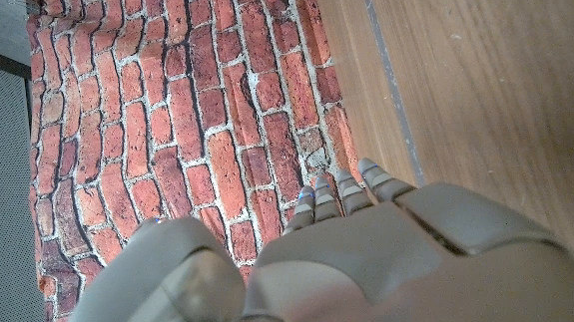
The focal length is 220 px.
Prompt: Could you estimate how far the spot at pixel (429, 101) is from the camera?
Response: 18.5 cm

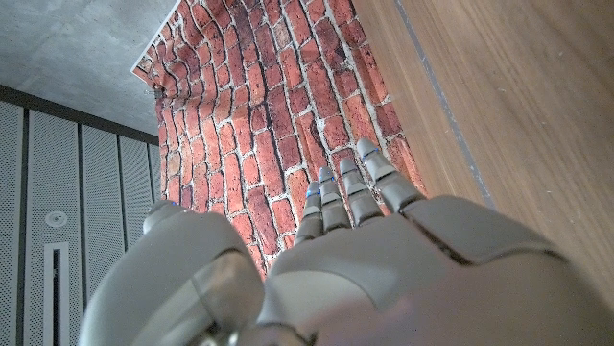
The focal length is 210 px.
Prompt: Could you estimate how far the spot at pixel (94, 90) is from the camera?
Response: 114.4 cm

